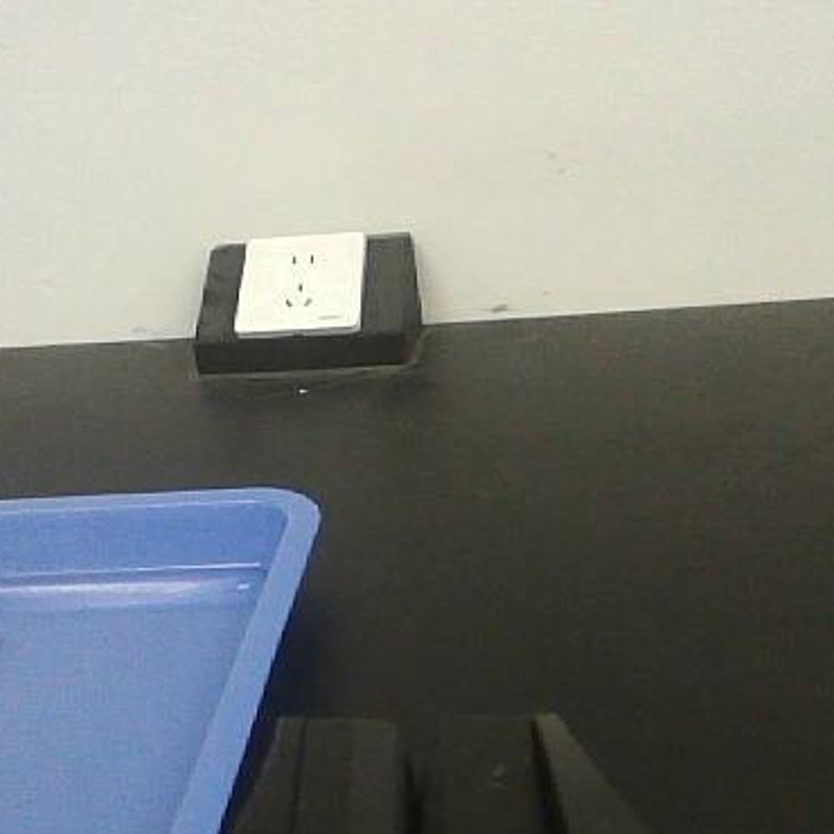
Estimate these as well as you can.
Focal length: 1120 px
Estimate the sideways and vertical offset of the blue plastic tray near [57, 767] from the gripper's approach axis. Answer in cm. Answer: 12.3 left, then 15.5 down
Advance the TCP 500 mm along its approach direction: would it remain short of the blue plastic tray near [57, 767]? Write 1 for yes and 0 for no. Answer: 0
